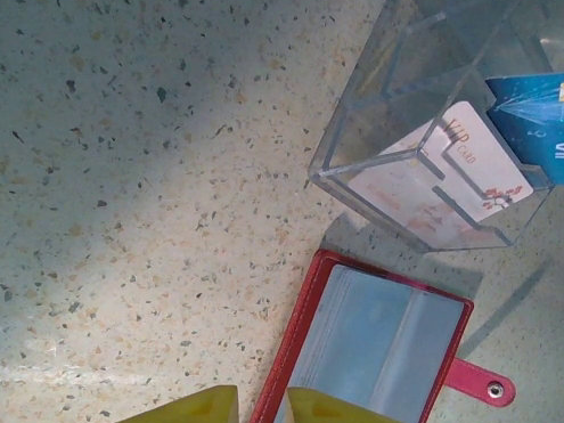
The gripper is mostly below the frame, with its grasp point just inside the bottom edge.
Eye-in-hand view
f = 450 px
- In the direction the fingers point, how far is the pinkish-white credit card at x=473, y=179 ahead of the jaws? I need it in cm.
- approximately 11.6 centimetres
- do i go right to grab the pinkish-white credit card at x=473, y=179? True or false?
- true
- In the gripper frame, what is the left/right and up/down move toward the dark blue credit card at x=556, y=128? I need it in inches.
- 4.4 inches to the right, then 1.4 inches up
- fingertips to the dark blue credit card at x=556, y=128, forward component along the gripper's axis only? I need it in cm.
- approximately 10.6 centimetres
